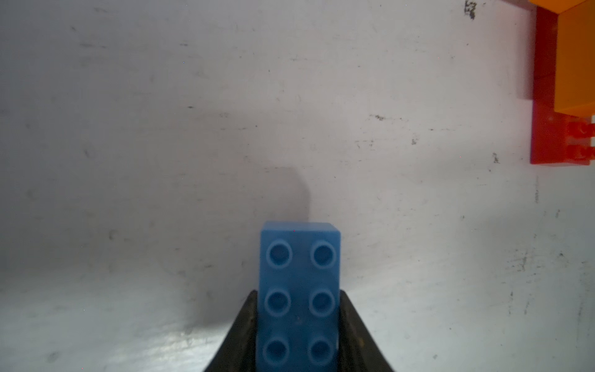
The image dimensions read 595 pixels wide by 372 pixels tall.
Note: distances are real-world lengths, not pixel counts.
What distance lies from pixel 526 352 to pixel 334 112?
237 millimetres

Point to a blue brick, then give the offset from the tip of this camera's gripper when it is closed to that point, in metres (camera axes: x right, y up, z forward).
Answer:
(299,254), offset (0.001, 0.025, -0.018)

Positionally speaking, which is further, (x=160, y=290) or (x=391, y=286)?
(x=391, y=286)

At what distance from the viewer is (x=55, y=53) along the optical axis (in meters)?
0.085

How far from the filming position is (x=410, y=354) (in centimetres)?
13.5

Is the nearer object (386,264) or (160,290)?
(160,290)

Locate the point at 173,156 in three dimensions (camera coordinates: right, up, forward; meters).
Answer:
(-0.057, 0.011, 0.097)

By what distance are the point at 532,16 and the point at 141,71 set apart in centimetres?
27.8

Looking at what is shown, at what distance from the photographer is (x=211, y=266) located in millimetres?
103

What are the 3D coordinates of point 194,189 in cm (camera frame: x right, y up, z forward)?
(-4.8, -0.3, 9.9)

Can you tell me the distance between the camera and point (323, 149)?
117 mm

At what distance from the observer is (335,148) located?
0.118 meters

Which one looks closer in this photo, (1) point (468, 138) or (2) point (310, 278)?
(2) point (310, 278)

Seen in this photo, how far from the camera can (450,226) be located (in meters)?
0.143

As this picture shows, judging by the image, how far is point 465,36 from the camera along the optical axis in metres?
0.146

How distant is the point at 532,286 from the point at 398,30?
21.4 cm

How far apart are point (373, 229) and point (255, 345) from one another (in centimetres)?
8.8

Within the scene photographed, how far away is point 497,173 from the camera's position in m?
0.156
